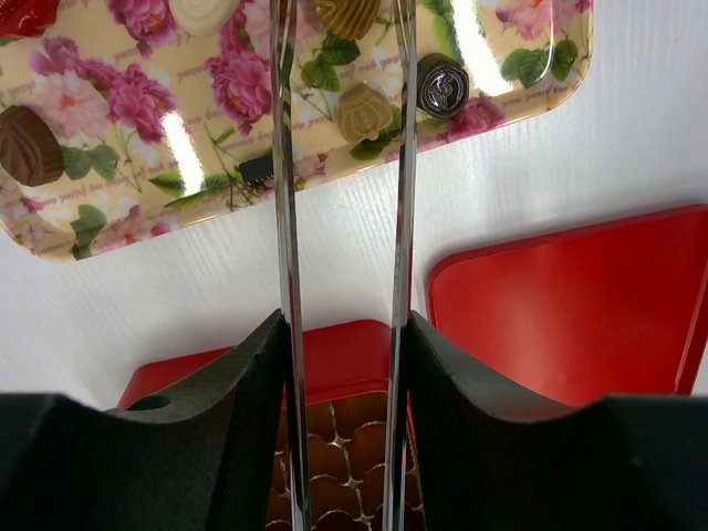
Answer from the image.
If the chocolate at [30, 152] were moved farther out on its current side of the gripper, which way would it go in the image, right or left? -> left
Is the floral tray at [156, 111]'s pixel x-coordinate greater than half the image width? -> no
